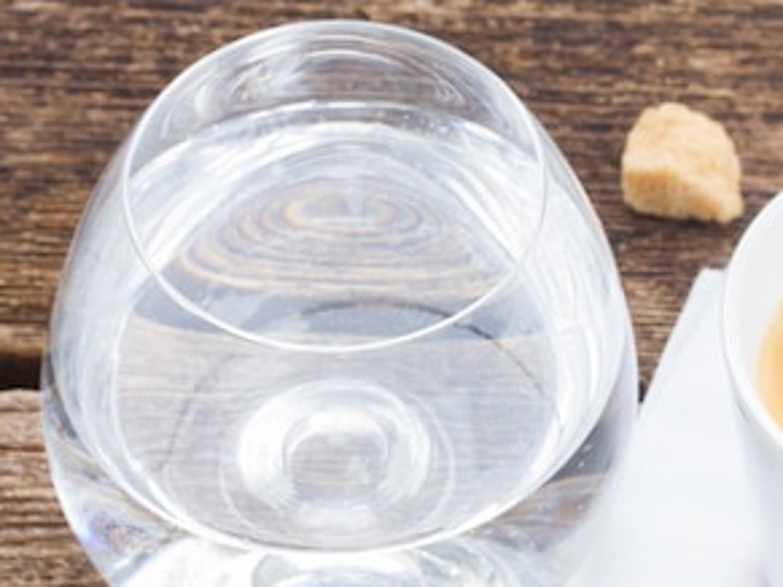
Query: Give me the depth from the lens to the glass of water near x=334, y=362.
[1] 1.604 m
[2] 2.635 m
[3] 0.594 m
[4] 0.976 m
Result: [3]
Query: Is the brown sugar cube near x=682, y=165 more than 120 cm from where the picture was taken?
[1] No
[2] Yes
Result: [1]
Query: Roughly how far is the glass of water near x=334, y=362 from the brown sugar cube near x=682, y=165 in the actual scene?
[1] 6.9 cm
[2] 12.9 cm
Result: [1]
